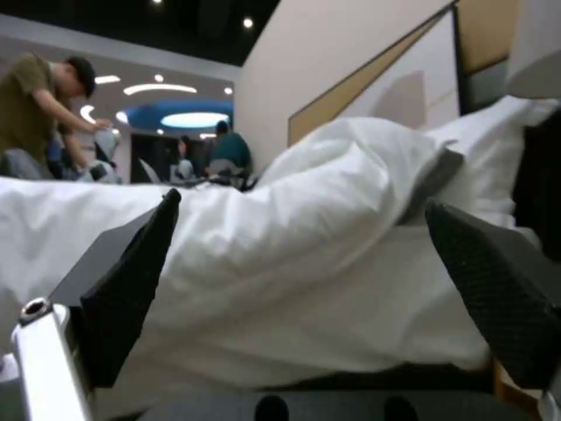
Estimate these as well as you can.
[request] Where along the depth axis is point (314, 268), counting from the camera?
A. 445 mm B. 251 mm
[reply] A. 445 mm
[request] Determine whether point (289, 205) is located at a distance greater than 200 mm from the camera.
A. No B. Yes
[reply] B. Yes
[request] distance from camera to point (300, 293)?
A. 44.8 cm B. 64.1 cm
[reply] A. 44.8 cm
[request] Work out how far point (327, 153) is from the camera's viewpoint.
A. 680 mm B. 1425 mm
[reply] A. 680 mm
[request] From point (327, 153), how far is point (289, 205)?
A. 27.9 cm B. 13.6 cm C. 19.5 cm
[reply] A. 27.9 cm
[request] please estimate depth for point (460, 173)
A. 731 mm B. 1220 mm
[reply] A. 731 mm
